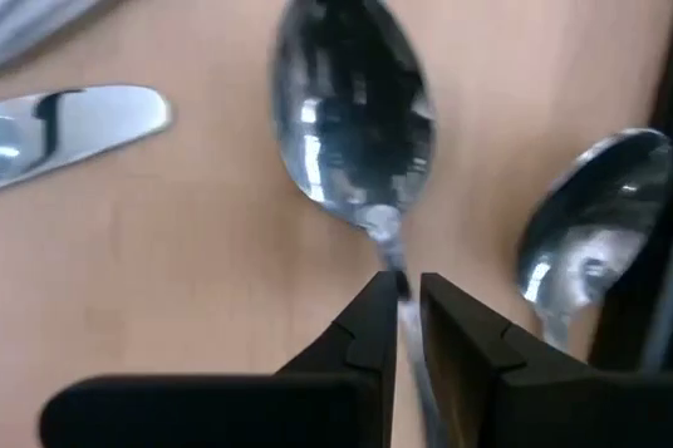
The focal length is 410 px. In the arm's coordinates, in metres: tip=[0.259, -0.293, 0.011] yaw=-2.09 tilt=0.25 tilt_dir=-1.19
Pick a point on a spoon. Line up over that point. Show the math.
Spoon: pixel (350, 119)
Spot straight below the gripper: (390, 278)
Gap right in the picture ≈ -0.014 m
Gap up in the picture ≈ 0.045 m
Picture right, in the arm's axes = (cos(yaw), sin(yaw)) = (cos(-2.09), sin(-2.09)) = (-0.496, -0.868)
Picture up, in the arm's axes = (-sin(yaw), cos(yaw)) = (0.868, -0.496)
Move = gap right × picture right + gap up × picture up = -0.014 × (-0.496, -0.868) + 0.045 × (0.868, -0.496) = (0.046, -0.010) m
Target = tip + move = (0.259, -0.293) + (0.046, -0.010) = (0.305, -0.303) m
Distance to move = √(0.046² + (-0.010)²) = 0.047 m
Lined up already (within 0.02 m)? 0.047 ≥ 0.02, so no
